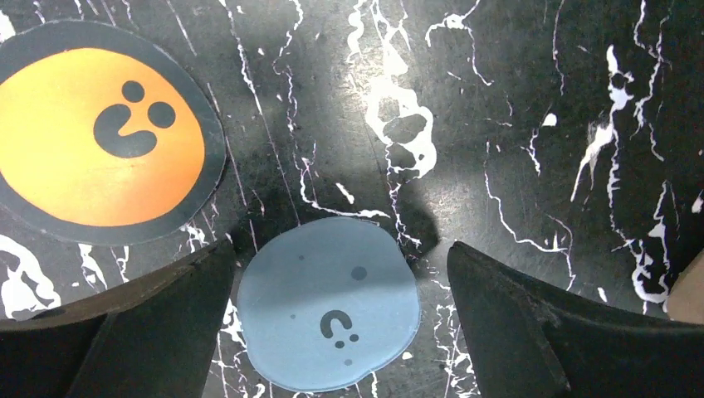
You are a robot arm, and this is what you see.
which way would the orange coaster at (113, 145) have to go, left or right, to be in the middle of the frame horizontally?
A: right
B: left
A: right
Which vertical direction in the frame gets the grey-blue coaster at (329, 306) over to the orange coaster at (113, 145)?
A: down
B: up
B: up
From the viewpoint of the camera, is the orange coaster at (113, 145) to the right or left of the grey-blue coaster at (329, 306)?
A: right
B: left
B: left
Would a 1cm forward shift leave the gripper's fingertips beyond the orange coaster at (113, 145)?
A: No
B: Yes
A: No
